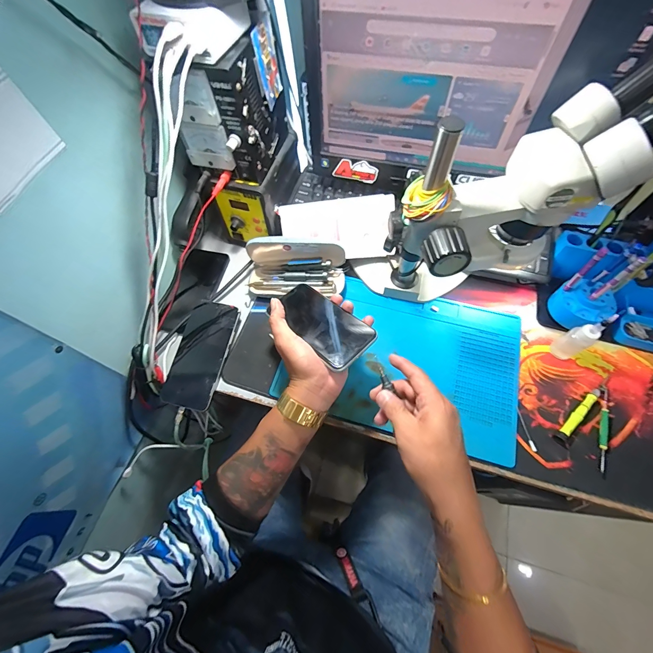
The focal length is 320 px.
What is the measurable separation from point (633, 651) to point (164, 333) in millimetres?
1630

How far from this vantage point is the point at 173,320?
1.799ft

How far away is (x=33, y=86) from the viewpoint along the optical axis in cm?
30.7

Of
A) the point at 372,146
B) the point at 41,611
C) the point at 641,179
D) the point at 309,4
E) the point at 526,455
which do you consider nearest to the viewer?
the point at 41,611

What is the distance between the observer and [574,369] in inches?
18.40

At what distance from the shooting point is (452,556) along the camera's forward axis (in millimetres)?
281

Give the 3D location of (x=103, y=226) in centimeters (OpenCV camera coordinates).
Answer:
(-28.8, -13.0, 41.2)

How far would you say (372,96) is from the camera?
0.420 metres

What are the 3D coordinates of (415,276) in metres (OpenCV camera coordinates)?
(0.142, -0.079, 0.509)

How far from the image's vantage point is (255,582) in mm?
386

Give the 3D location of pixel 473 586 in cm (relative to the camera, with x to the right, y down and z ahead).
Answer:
(12.5, 22.2, 27.2)

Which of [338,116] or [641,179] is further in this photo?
[338,116]

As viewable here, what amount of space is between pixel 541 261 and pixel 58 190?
25.16 inches

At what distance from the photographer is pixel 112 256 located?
1.455ft

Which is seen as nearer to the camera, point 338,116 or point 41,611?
point 41,611

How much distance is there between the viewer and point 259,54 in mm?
387

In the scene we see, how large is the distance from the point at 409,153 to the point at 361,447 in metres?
0.897

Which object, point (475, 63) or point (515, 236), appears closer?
point (475, 63)

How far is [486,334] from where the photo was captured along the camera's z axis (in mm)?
497

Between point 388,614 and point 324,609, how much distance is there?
4.89 inches

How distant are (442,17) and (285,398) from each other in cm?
44.8

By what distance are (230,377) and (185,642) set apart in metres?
0.286

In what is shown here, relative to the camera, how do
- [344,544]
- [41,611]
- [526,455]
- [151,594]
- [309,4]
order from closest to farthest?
[41,611], [151,594], [309,4], [526,455], [344,544]
